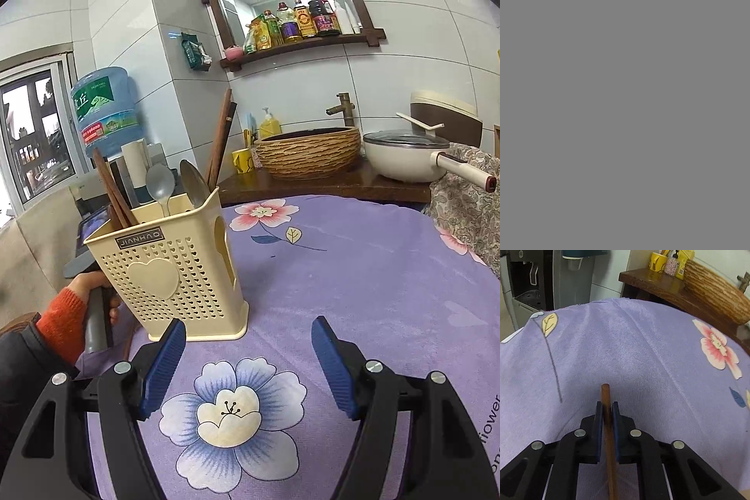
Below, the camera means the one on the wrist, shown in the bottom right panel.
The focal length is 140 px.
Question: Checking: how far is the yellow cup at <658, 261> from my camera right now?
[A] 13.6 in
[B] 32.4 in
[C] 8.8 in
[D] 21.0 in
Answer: [D] 21.0 in

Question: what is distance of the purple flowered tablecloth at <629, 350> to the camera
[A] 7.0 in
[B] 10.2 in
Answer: [A] 7.0 in

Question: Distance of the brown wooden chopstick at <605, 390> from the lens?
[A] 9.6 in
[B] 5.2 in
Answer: [B] 5.2 in

